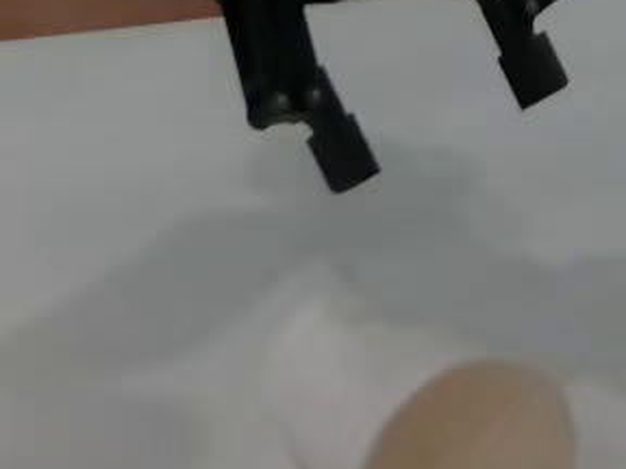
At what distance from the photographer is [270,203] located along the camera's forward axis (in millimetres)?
545

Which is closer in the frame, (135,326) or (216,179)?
(135,326)

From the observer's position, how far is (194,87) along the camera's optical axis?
0.648 meters

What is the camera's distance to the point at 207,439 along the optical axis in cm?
41.2

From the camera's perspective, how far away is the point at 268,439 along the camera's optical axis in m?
0.412

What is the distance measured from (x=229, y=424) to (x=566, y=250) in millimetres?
164

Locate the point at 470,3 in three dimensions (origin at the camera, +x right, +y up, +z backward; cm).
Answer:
(9.0, 13.3, -74.9)

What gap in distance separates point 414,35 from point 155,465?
14.45 inches

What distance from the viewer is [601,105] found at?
2.057ft

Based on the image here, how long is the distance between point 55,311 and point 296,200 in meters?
0.117

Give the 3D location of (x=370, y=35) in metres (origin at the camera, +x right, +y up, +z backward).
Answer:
(0.031, 0.107, -0.707)

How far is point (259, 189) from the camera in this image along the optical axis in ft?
1.821

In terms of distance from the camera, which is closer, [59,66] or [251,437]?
[251,437]

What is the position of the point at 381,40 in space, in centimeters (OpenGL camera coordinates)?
(3.7, 10.4, -70.1)

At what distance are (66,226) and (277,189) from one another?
0.287ft

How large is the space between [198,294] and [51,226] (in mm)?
81

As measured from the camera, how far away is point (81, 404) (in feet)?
1.408

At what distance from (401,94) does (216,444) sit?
27.5 centimetres

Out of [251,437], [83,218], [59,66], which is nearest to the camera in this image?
[251,437]

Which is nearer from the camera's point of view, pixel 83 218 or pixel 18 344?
pixel 18 344

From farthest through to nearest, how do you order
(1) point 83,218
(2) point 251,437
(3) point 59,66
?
(3) point 59,66 > (1) point 83,218 > (2) point 251,437

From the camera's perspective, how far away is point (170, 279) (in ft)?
1.622

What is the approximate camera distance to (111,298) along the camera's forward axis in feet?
1.591
